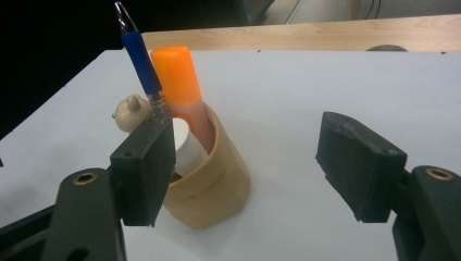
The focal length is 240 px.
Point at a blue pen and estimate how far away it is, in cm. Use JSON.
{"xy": [132, 38], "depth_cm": 13.8}
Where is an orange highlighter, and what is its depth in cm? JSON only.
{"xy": [170, 57], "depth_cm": 14.1}
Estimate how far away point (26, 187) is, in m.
0.309
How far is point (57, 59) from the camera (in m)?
0.711
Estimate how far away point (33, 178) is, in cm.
31.7
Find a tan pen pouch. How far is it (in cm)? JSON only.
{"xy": [207, 195], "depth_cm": 15.5}
